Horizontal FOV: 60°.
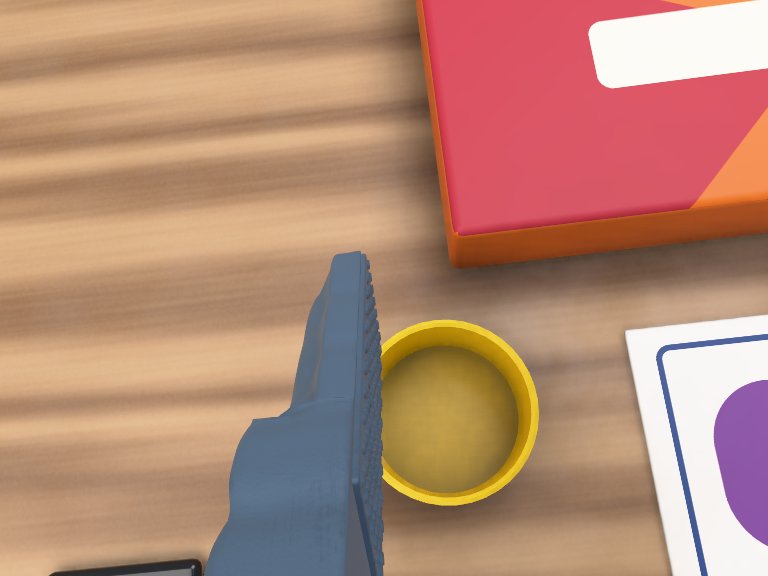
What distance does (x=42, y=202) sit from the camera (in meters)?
0.373

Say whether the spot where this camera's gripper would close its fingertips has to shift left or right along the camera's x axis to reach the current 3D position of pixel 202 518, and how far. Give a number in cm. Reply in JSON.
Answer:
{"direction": "left", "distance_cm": 8.5}

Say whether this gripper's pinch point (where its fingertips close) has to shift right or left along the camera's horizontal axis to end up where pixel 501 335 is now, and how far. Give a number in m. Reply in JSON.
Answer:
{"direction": "right", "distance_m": 0.061}

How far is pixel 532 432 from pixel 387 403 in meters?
0.079

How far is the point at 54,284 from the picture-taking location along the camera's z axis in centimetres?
36.0

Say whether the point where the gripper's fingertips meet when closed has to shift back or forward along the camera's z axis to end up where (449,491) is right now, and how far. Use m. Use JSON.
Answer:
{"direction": "forward", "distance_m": 0.108}

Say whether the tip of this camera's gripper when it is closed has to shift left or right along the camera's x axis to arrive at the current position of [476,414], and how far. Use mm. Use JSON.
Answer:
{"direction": "right", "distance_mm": 47}

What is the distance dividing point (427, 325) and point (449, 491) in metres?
0.084

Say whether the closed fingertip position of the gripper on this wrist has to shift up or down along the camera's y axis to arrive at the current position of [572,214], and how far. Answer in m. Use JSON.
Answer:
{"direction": "up", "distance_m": 0.036}

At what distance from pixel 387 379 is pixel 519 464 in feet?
0.274

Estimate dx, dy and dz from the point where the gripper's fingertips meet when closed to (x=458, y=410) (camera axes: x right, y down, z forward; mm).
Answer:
(38, 55, 118)

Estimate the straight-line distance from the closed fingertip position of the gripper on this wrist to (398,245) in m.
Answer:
0.149

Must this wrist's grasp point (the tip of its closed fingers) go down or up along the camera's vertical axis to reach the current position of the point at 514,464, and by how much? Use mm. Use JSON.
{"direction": "down", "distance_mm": 67}

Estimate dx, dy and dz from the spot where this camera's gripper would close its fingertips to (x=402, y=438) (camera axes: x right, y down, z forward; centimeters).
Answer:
(1.1, 6.8, 11.6)

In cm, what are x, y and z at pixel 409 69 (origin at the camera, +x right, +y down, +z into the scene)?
(1.4, -12.3, 37.7)

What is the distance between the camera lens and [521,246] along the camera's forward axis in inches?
12.35

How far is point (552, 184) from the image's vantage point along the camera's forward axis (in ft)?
0.963

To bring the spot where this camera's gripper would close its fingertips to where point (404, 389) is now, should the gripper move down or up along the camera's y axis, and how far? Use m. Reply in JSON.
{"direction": "down", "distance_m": 0.045}

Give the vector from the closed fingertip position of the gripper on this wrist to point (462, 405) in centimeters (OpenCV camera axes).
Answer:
(4.0, 5.2, 11.8)

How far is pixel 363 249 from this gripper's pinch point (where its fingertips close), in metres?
0.149
